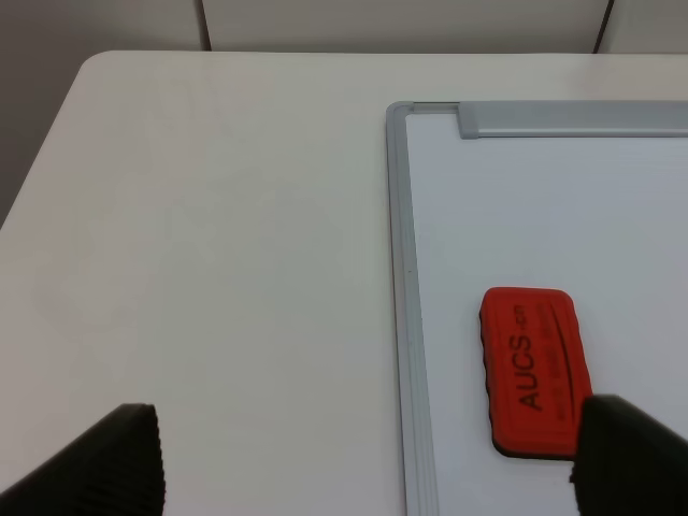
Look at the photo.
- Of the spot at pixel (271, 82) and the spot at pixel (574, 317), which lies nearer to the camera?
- The spot at pixel (574, 317).
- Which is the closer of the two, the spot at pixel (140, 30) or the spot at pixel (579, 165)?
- The spot at pixel (579, 165).
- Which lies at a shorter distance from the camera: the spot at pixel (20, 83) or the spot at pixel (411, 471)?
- The spot at pixel (411, 471).
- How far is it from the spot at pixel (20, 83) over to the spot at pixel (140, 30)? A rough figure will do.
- Around 0.15 m.
